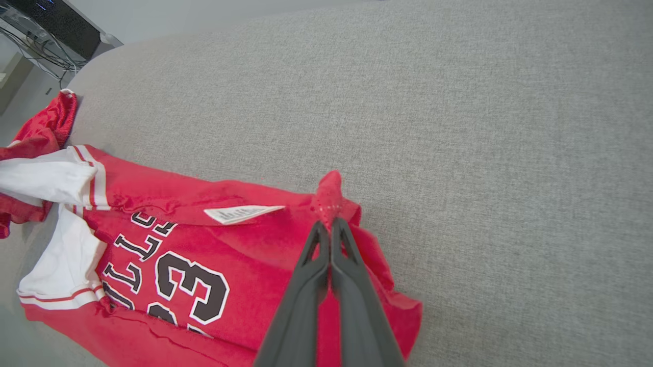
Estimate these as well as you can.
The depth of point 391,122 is 19.7 centimetres.
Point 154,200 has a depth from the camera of 21.2 centimetres.
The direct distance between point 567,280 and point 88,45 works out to 191.7 centimetres.
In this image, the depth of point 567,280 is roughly 13.3 centimetres.
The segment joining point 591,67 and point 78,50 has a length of 185.7 centimetres.
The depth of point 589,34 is 18.1 centimetres.
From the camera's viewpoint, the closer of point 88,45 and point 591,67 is point 591,67.
